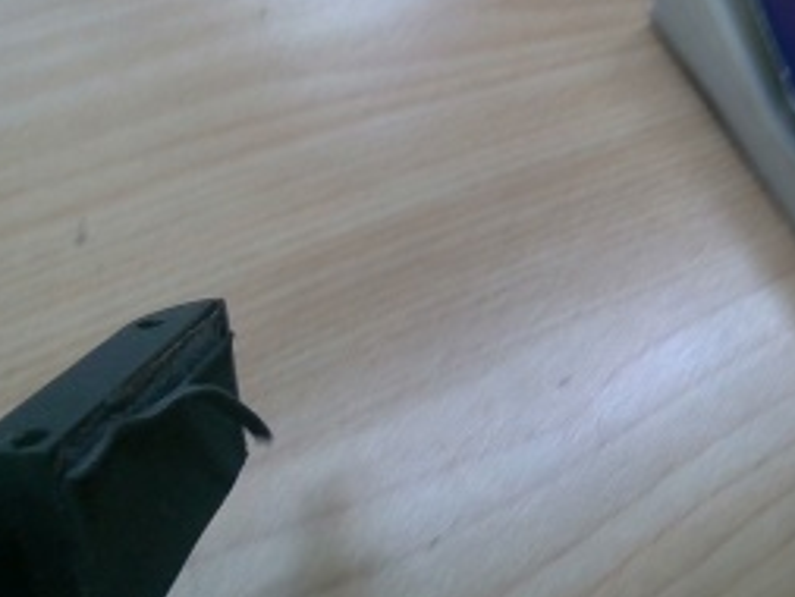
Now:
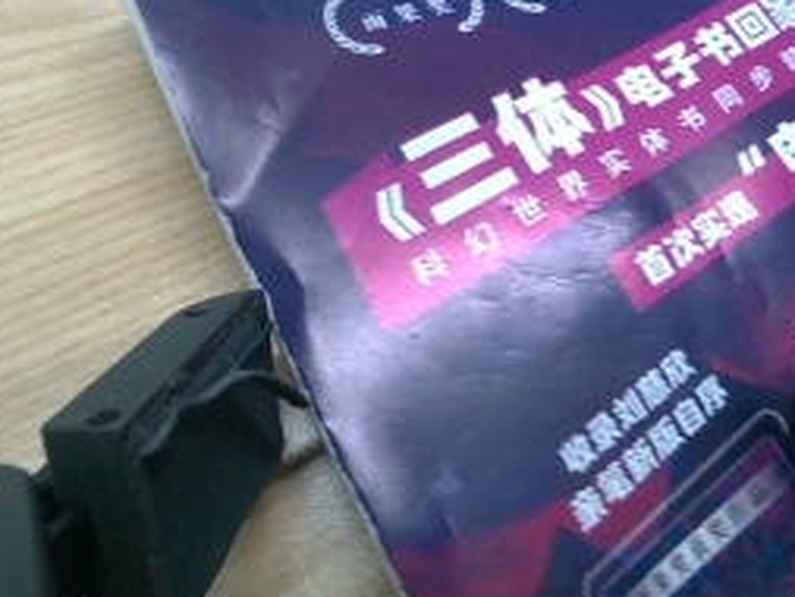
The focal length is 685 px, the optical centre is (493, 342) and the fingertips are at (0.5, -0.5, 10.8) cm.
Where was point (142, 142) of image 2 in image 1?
[671, 100]
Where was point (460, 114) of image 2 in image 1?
out of view
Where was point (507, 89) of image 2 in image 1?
out of view
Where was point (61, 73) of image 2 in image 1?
[610, 58]
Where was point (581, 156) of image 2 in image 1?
out of view
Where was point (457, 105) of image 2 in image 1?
out of view
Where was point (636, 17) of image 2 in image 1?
out of view
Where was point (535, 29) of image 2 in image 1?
out of view
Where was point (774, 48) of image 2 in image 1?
out of view
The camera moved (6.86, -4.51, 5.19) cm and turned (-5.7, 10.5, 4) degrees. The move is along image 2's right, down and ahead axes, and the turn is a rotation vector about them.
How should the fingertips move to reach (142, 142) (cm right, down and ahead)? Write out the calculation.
In image 1: (671, 100)
Lens distortion: small
Corrected for the turn = (671, 100) rotated by (5.7, -10.5, -4) degrees = (527, 21)
Shift in x = 527 - 142 = 385 px
Pixels from centre = 527 - 493 = 34 px
Depth = (focal length × move right - pixels from centre × move ahead) / shift = (685 × 6.86 - 34 × 5.19) / 385 = (4699.1 - 176.46) / 385 = 4522.64 / 385 = 11.7 cm
Right of the camera = (x - centre x) × depth / focal length = (142 - 493) × 11.7 / 685 = -6.0 cm
Down from the camera = (y - centre y) × depth / focal length = (142 - 342) × 11.7 / 685 = -3.4 cm
Offset = (right, down, depth) - fingertips = (-6.0, -3.4, 11.7) - (0.5, -0.5, 10.8) = (-6.5, -2.9, 0.9) cm
Between the fingers? no
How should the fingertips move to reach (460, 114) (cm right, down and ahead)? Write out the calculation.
In image 1: out of view, so can't triangulate
Depth ≈ 11.4 cm
Right of the camera = (x - centre x) × depth / focal length = (460 - 493) × 11.4 / 685 = -0.5 cm
Down from the camera = (y - centre y) × depth / focal length = (114 - 342) × 11.4 / 685 = -3.8 cm
Offset = (right, down, depth) - fingertips = (-0.5, -3.8, 11.4) - (0.5, -0.5, 10.8) = (-1.0, -3.3, 0.6) cm
Between the fingers? no
